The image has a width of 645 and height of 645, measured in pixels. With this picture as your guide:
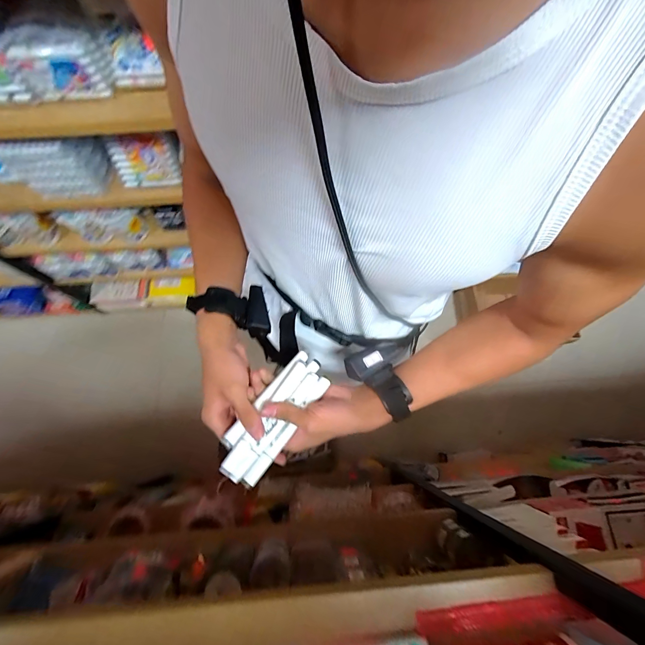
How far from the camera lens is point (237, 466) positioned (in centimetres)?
34.9

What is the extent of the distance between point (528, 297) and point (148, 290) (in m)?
1.48

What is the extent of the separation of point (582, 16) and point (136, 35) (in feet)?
2.44

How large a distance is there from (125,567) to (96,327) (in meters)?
1.33

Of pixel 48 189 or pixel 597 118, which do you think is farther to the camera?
pixel 48 189

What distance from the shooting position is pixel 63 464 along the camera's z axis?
1.33 m

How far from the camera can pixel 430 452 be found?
135.3cm

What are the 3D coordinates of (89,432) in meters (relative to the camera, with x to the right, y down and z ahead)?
(-1.046, 0.495, 1.437)

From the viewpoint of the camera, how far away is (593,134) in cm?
15.6

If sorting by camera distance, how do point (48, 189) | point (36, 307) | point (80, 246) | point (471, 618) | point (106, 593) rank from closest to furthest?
point (471, 618), point (106, 593), point (48, 189), point (80, 246), point (36, 307)

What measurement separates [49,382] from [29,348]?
0.556 ft

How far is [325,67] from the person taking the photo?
16.8 centimetres

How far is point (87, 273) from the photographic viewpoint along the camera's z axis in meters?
1.17

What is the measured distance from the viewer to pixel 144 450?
1.46m

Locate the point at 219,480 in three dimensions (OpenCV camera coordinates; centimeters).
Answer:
(-32.9, 50.5, 102.1)

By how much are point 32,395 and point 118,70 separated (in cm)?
143.8

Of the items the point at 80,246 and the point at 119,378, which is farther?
the point at 119,378

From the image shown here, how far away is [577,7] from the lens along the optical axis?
12.9 centimetres

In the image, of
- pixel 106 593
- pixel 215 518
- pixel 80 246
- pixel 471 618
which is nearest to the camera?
pixel 471 618

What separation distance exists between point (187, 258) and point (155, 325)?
54.0cm

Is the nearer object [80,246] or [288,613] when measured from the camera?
[288,613]

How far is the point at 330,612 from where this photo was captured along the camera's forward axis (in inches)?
13.22

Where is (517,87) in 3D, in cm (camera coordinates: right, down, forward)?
(9.1, -11.0, 14.9)
